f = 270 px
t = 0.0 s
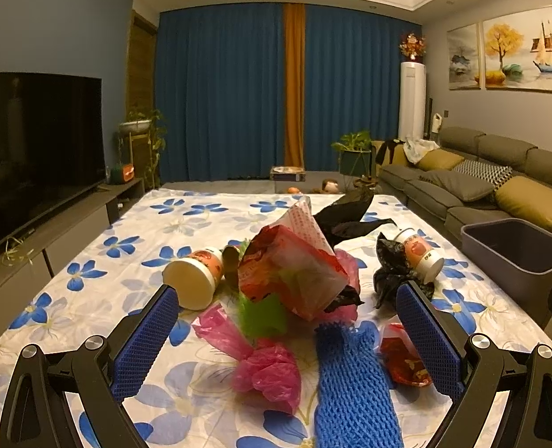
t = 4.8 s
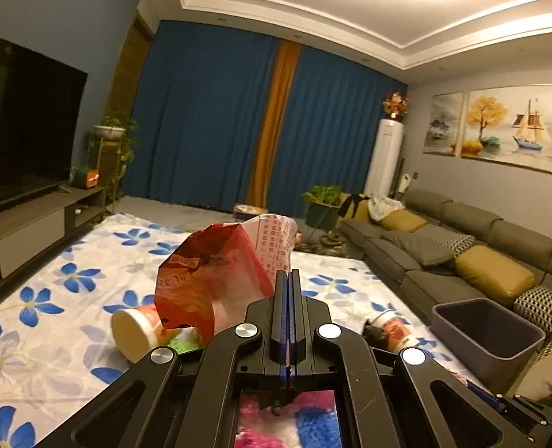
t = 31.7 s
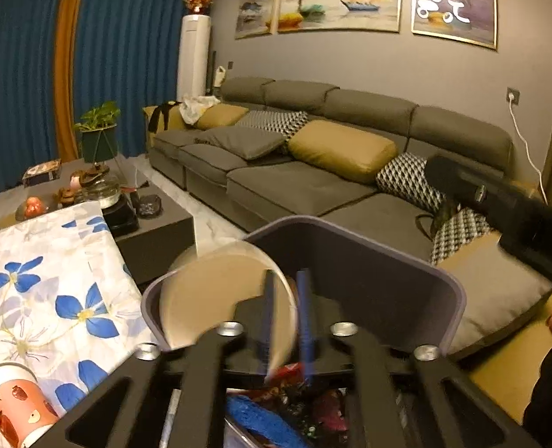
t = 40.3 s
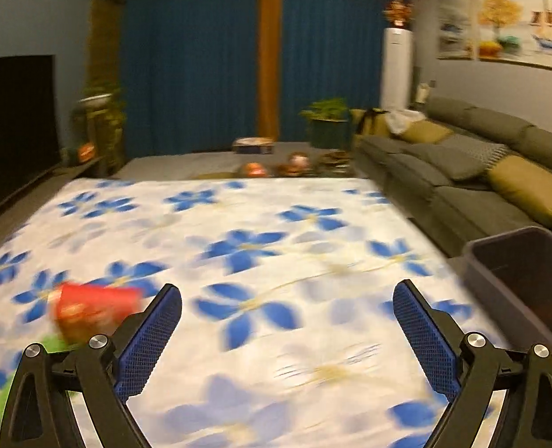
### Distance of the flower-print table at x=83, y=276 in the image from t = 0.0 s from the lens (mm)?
Maybe 381 millimeters.

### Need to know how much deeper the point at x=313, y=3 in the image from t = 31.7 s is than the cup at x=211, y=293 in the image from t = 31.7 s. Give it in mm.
About 1567 millimeters further away.

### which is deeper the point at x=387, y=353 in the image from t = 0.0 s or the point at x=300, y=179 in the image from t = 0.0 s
I'd go with the point at x=300, y=179 in the image from t = 0.0 s.

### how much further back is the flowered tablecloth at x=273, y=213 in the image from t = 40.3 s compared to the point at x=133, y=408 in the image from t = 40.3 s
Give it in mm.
It's 297 millimeters farther away.

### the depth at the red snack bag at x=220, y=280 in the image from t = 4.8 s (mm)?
It's about 147 millimeters away.

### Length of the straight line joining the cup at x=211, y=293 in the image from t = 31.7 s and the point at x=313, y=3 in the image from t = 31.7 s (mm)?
Estimated: 2482 millimeters.

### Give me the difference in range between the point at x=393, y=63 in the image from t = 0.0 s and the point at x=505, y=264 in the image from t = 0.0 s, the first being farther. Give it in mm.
That's about 2628 millimeters.

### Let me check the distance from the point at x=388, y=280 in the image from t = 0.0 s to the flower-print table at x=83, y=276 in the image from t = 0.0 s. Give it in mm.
Around 491 millimeters.

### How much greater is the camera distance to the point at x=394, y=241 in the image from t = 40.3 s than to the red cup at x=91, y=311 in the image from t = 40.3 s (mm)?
My estimate is 203 millimeters.

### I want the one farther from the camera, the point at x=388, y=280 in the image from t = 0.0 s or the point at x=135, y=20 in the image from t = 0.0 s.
The point at x=135, y=20 in the image from t = 0.0 s is farther.

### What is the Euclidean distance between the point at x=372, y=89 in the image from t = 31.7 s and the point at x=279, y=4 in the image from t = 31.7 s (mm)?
Close to 1328 millimeters.

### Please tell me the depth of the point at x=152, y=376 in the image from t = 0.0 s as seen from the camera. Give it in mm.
Looks like 229 millimeters.

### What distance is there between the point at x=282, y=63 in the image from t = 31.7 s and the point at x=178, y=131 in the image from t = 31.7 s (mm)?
The distance is about 1131 millimeters.

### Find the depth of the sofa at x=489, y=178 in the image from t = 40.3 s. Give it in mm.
That's 1348 millimeters.

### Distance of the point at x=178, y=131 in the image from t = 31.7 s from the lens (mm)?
Looks like 2175 millimeters.

